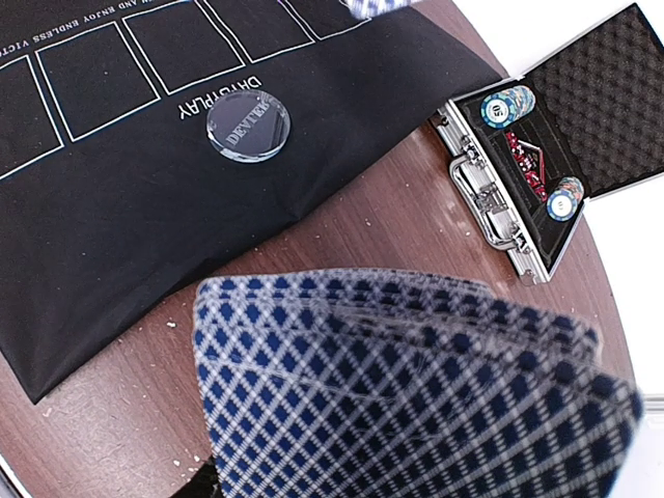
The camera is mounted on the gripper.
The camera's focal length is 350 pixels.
Operator: Depth of the spot at column 288, row 107 from the viewer? Tell me briefly.
Robot: It's roughly 25.7 cm from the lens.
Operator: Estimate how far the spot at column 76, row 220 lies from the spot at column 382, row 427 in the physical scene. Tell me briefly.
Robot: Straight line: 20.9 cm.
Operator: Does the spot at column 573, row 162 fall at a range of less than 70 cm from the camera? Return a boolean.
Robot: True
Operator: Please give distance of the spot at column 46, row 166 from the spot at column 184, row 204. Tell me briefly.
Robot: It's about 9.9 cm.
